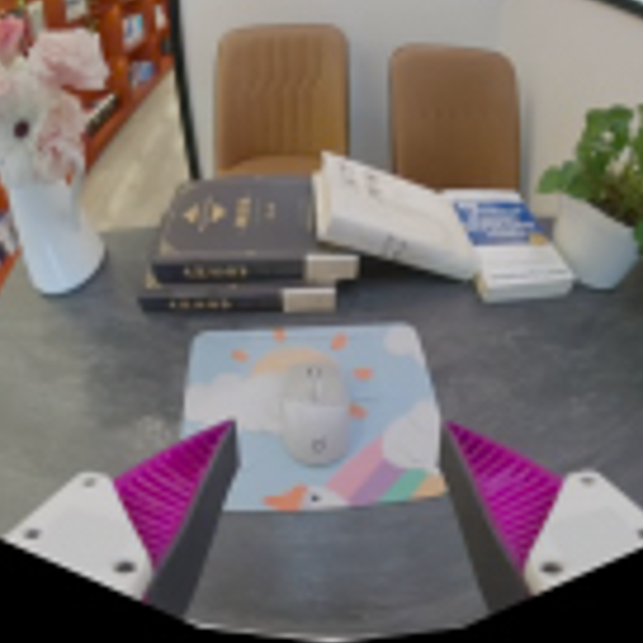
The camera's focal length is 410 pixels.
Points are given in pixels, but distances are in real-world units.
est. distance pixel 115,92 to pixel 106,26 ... 55.0 centimetres
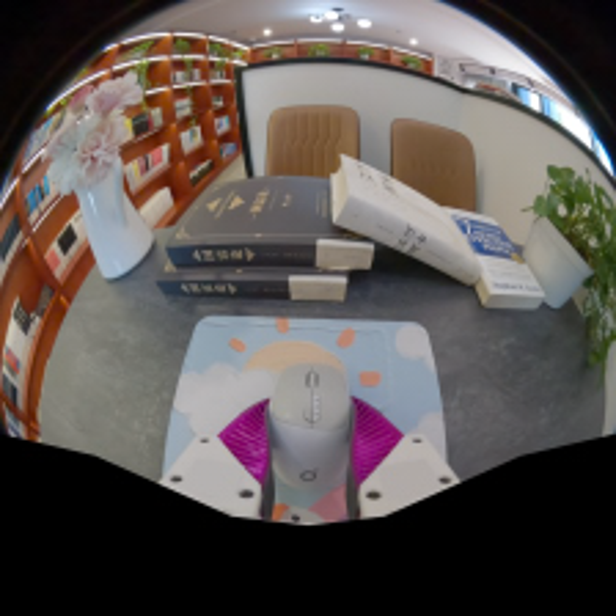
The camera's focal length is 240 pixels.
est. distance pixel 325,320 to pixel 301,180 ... 21.6 centimetres
